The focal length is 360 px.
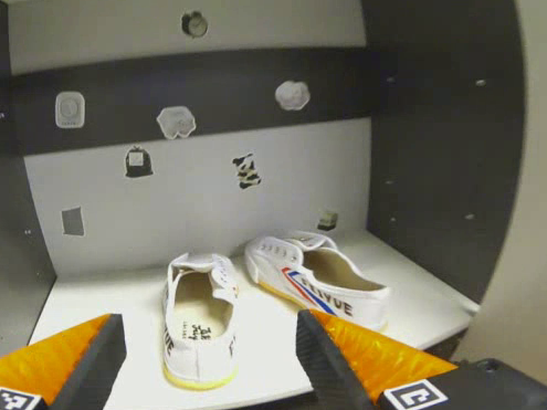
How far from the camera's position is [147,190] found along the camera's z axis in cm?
42.3

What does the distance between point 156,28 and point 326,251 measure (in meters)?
0.350

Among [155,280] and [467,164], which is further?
[155,280]

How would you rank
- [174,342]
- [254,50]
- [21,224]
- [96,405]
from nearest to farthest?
[96,405] < [174,342] < [21,224] < [254,50]

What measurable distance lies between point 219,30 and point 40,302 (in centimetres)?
43.9

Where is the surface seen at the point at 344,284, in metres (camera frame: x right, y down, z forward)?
(0.074, 0.093, 0.349)

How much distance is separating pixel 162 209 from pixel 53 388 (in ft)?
1.223

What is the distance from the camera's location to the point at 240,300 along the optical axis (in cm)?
40.5

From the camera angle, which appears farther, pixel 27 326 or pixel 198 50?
pixel 198 50

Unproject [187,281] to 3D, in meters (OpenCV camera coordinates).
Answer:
(-0.087, 0.093, 0.357)

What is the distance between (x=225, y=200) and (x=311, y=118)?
0.165 metres

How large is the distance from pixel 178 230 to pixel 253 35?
0.302 meters

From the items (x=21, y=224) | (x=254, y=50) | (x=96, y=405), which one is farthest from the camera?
(x=254, y=50)

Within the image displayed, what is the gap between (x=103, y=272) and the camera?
0.447m

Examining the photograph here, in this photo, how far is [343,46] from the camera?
1.399ft

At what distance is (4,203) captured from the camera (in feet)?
0.951

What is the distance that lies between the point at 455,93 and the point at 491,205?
0.135 meters

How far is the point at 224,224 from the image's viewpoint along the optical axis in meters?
0.473

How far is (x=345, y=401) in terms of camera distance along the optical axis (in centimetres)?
9.2

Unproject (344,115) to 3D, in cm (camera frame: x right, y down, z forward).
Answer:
(10.0, -13.4, 46.3)

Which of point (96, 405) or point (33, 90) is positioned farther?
point (33, 90)

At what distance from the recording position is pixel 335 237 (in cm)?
53.5

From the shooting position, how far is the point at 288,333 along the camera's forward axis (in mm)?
348
